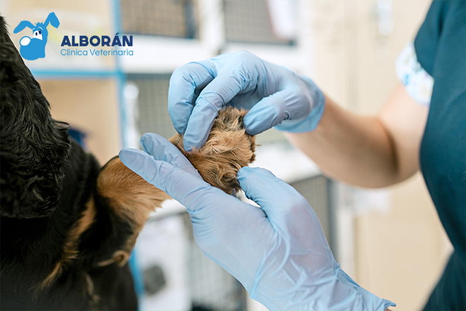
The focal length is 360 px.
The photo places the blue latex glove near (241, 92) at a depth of 37 centimetres.
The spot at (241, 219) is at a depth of 27 centimetres.
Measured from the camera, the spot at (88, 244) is 33 centimetres away.
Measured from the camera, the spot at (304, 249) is 28 centimetres away.
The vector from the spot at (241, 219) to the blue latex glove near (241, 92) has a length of 15 centimetres.
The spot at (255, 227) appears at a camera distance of 27 centimetres.
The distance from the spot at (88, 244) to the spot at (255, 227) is 16 centimetres.
